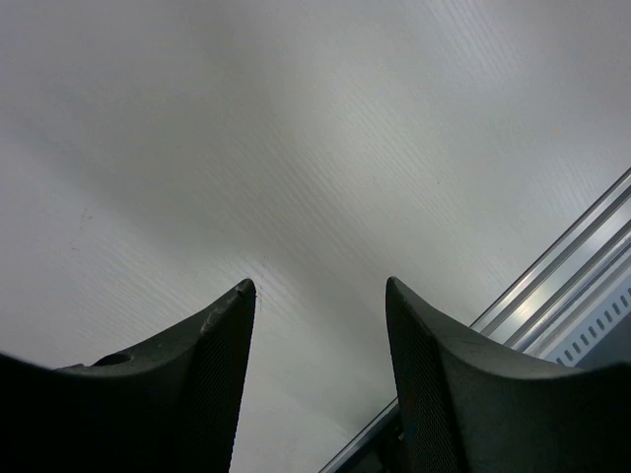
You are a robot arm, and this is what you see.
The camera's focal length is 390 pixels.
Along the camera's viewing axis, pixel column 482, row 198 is 311 millimetres out.
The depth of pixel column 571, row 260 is 352 millimetres.
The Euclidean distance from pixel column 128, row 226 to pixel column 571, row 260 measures 370 millimetres.
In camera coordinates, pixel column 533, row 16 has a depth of 281 millimetres.
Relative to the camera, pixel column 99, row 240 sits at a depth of 245 millimetres.
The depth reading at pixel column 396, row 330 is 122 millimetres.
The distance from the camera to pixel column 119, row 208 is 243 millimetres.
